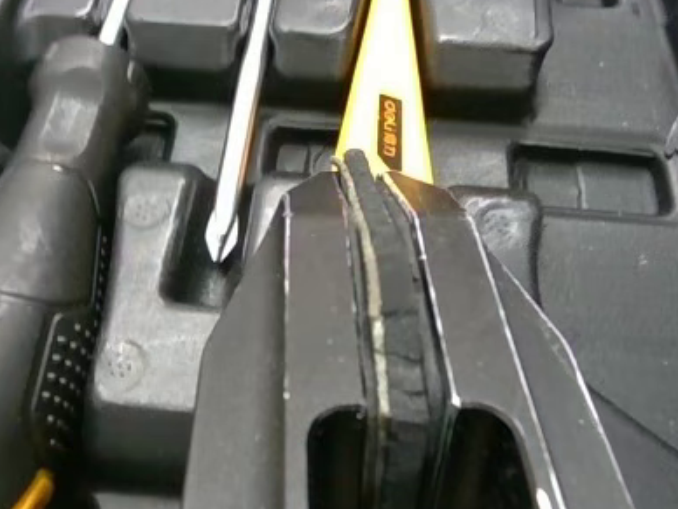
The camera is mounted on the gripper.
farther from camera (point [673, 177] vs point [401, 308]) = Point [673, 177]
nearer of point [633, 102] and the slim yellow screwdriver at [381, 104] = The slim yellow screwdriver at [381, 104]
point [369, 44] depth value = 0.124 metres
sensor-to-point [103, 242] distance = 0.104 metres
distance from camera to point [622, 257] = 0.118 metres
lens-to-point [269, 49] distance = 0.127 metres
